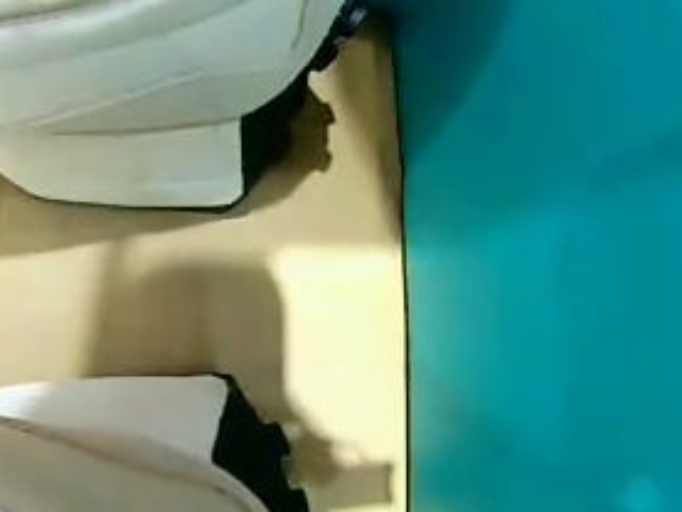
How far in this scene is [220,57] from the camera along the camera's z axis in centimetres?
11.1

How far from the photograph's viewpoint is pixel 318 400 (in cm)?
17.2

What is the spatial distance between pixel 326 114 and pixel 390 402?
4.33 inches

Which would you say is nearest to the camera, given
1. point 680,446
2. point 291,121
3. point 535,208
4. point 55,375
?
point 680,446

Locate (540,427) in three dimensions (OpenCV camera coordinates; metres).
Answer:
(0.047, 0.038, 0.111)

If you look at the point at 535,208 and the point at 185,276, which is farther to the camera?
the point at 185,276

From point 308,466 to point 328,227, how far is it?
0.274 feet

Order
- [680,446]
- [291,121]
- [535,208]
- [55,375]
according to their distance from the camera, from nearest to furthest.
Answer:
[680,446], [535,208], [55,375], [291,121]

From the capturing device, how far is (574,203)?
4.24 inches

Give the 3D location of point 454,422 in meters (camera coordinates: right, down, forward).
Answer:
(0.034, 0.049, 0.148)

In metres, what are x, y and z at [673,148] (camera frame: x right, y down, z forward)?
(0.061, -0.024, 0.082)

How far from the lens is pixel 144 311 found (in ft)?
0.527

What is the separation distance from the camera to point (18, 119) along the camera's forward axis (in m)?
0.110

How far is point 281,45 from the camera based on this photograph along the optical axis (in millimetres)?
116

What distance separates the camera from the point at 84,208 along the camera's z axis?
162 mm

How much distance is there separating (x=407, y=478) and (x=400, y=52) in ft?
0.549

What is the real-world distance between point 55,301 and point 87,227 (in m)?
0.027

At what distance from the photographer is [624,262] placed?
9.2cm

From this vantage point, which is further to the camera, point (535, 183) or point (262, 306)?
point (262, 306)

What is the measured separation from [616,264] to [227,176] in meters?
0.111

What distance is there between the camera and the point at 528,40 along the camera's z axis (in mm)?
126

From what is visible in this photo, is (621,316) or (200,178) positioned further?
(200,178)

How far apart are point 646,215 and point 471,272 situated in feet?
0.213
